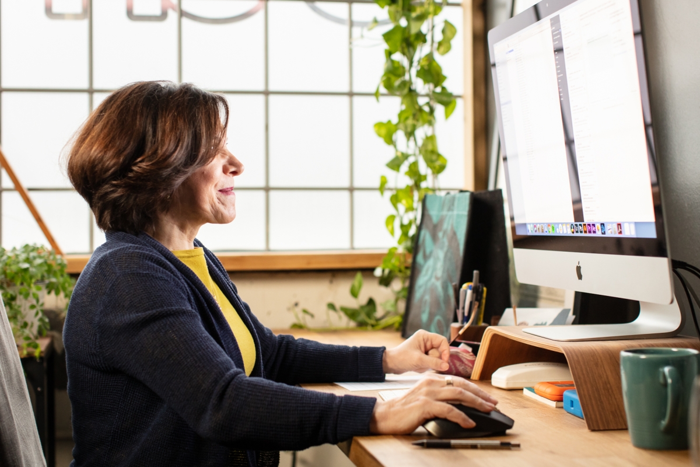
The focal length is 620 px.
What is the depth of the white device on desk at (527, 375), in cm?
125.3
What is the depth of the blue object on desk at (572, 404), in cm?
105.8
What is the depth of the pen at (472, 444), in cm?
88.4
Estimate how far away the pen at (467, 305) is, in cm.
159.1
